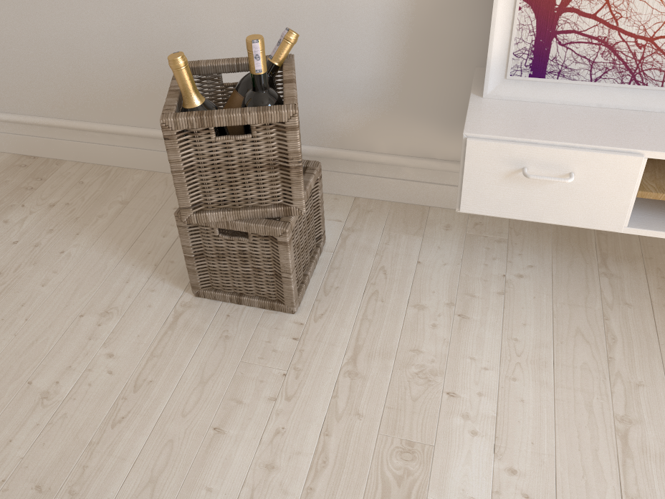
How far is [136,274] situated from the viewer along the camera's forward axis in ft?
5.52

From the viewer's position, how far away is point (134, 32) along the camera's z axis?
1.73 metres

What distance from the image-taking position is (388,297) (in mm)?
1584

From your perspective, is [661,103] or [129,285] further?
[129,285]

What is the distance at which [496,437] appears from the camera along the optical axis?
1.29 metres

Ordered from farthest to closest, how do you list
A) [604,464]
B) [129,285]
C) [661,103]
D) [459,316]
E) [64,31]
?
1. [64,31]
2. [129,285]
3. [459,316]
4. [661,103]
5. [604,464]

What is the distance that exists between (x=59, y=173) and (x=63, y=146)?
9cm

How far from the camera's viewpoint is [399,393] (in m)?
1.37

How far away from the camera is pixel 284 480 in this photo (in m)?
1.24

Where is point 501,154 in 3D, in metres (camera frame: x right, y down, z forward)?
(0.35, -0.20, 1.31)

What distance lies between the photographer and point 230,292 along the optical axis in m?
1.58

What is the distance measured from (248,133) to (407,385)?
0.63 metres

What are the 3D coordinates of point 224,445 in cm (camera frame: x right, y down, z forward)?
(-21, 39, 130)

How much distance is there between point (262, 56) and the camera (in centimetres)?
121

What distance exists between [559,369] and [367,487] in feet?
1.62

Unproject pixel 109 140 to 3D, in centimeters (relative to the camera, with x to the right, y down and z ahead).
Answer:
(-73, -35, 201)

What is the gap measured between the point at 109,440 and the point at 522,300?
98 cm

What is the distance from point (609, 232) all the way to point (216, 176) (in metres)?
1.08

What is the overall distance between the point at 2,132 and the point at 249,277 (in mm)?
1197

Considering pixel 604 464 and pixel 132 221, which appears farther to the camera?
pixel 132 221

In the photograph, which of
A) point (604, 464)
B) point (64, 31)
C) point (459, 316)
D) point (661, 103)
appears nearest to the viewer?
point (604, 464)

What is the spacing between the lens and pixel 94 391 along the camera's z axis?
4.61 feet

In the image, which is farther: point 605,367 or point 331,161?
point 331,161
